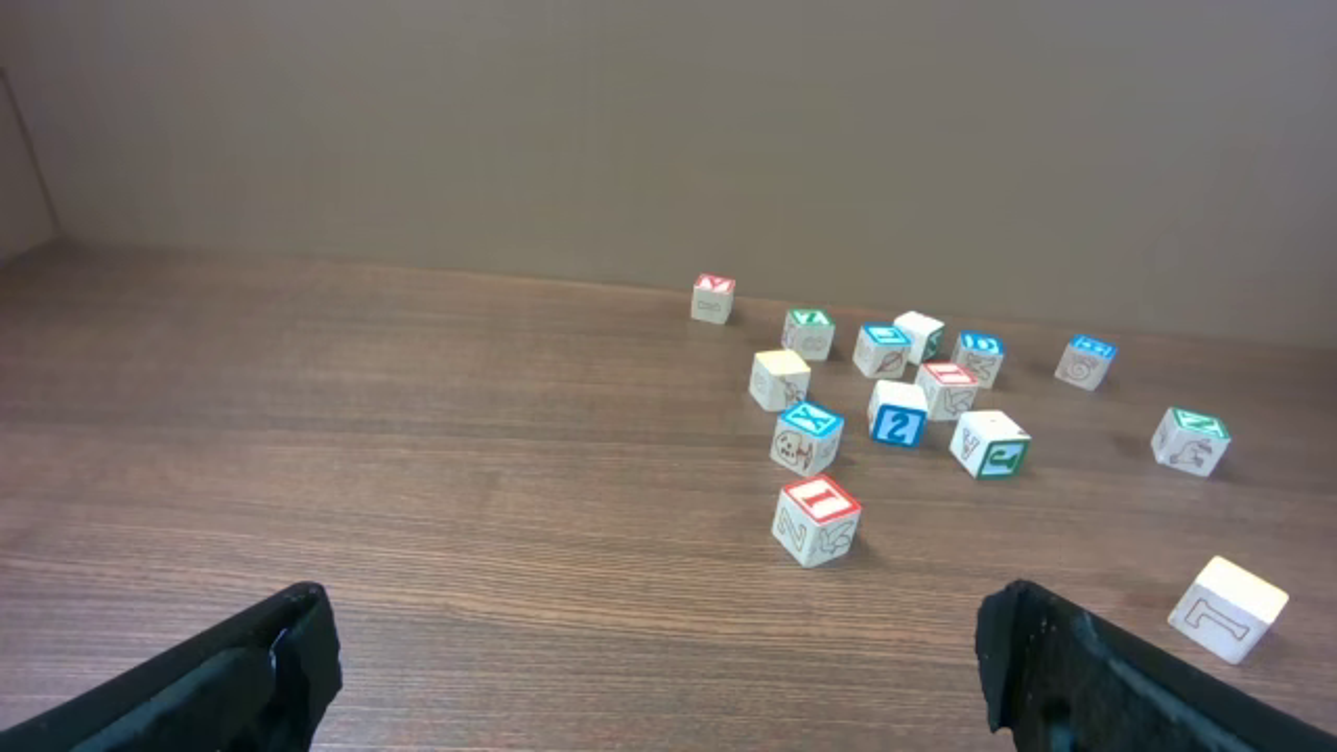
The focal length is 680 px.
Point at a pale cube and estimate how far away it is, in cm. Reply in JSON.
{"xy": [1233, 604], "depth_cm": 30.5}
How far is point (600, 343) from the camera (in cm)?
52.1
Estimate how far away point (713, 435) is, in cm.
43.1
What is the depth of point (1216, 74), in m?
0.528
